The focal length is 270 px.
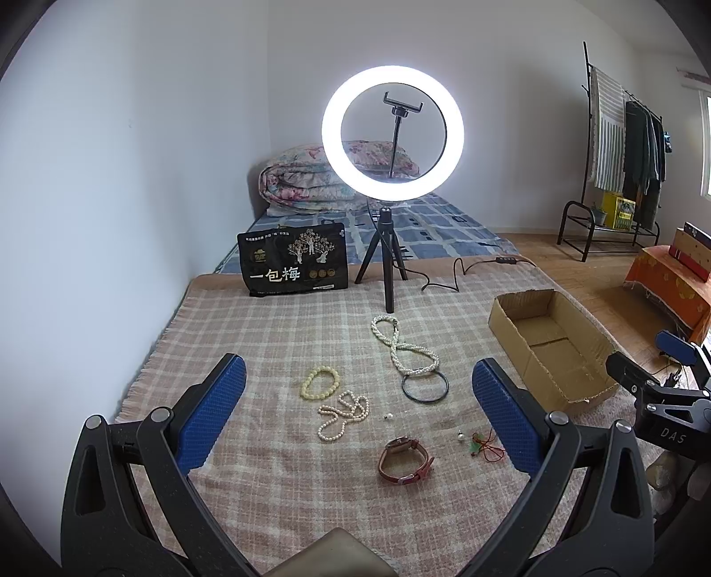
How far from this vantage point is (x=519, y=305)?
46.9cm

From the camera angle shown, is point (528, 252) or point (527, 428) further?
point (528, 252)

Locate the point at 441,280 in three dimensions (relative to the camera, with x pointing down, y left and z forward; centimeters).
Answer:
(0.2, -20.8, 64.2)

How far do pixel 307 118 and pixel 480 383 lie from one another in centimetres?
172.3

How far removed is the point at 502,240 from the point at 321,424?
2.911ft

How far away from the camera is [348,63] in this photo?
1290 mm

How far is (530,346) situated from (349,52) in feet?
5.793

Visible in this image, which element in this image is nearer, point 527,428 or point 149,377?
point 527,428

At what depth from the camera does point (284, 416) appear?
1.078ft

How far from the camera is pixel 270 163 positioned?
1.104m

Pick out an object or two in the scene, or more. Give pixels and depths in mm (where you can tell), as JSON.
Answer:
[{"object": "open cardboard box", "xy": [551, 346], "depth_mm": 401}, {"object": "red-strap watch", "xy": [405, 460], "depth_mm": 271}, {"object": "thick white pearl rope", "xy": [402, 349]}, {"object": "pearl earring", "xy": [461, 437], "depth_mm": 286}, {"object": "black snack bag", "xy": [293, 262], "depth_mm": 584}, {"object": "yellow bead bracelet", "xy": [321, 382]}]

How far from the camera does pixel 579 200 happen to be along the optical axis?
1.776 m

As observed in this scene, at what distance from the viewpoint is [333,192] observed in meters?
1.217

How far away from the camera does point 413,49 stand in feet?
4.084

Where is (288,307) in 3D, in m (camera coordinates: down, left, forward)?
(0.058, 0.142, 0.561)

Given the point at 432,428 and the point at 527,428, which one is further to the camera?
the point at 432,428

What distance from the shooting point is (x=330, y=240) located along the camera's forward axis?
582 mm

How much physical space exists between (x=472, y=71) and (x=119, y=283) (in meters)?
2.079
